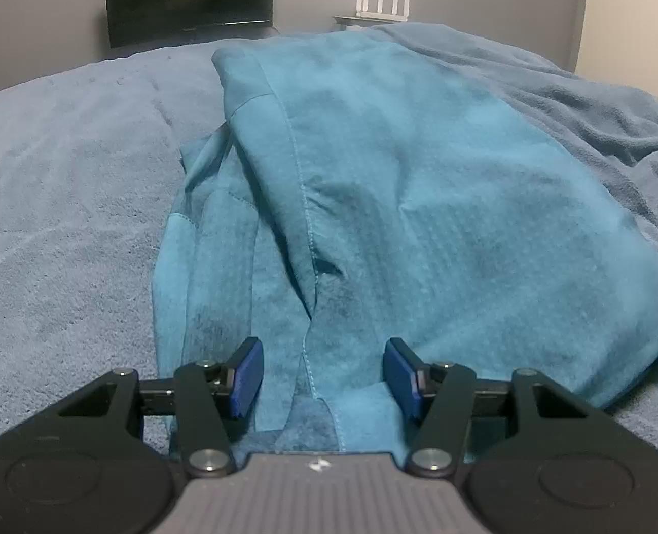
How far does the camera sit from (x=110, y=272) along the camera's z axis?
0.208 m

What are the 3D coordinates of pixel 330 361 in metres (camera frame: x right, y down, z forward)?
(0.001, 0.037, 0.142)

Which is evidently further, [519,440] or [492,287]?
[492,287]

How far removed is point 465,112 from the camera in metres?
0.241

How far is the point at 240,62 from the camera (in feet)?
0.813

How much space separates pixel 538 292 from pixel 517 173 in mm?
73

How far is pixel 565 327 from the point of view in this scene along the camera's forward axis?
13.6cm

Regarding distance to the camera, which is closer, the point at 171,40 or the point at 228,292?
the point at 228,292

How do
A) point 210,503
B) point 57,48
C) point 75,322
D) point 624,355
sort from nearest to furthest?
1. point 210,503
2. point 624,355
3. point 75,322
4. point 57,48

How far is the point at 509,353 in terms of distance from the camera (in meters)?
0.137

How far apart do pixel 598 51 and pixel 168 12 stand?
2.895m

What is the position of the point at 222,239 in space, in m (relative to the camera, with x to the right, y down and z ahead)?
(-0.049, -0.012, 0.166)

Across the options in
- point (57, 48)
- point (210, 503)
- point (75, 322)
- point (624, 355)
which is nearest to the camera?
point (210, 503)

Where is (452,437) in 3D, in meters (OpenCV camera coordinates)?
(0.025, 0.035, 0.067)

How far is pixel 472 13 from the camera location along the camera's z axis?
5.965 feet

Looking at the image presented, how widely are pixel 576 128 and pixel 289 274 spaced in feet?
1.723

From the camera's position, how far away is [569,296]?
0.142 meters

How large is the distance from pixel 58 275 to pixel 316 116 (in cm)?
19.5

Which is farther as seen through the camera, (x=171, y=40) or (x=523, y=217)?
(x=171, y=40)

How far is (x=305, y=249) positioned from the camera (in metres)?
0.164

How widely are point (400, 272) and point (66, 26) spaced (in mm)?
2170

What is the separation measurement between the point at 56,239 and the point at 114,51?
1.886 metres

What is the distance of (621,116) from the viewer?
0.407m
